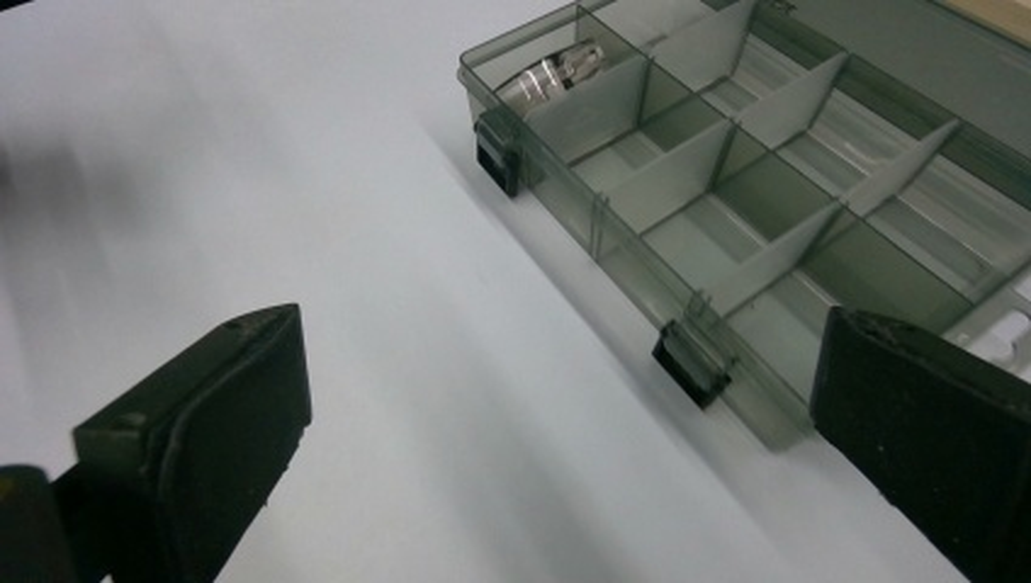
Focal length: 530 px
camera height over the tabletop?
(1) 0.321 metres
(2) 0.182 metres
2

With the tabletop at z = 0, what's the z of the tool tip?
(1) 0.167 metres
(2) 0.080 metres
2

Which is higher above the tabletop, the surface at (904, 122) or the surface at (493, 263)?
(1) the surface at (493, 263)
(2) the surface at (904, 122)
2

